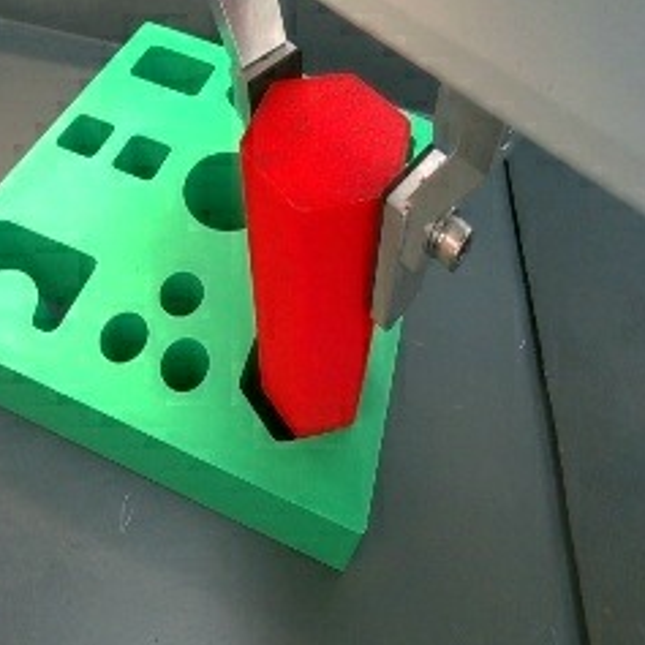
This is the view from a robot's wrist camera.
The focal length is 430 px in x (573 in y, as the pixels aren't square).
- From this vantage point, how far off is the spot at pixel x=99, y=189?
- 24 cm
- Is the spot at pixel x=630, y=344 nearer the camera than the spot at pixel x=526, y=289, or is it the reverse?
- the spot at pixel x=630, y=344
- checking depth order, the spot at pixel x=161, y=39 or the spot at pixel x=151, y=608 nearer the camera?
- the spot at pixel x=151, y=608
- Measure the straight-line distance from the spot at pixel x=99, y=189 to the spot at pixel x=526, y=289.
- 29 cm
- How far away from the viewer does the spot at pixel x=355, y=1 sit?
- 8 cm
- How far is the spot at pixel x=80, y=556 from me, looking through this camera?
- 20 cm
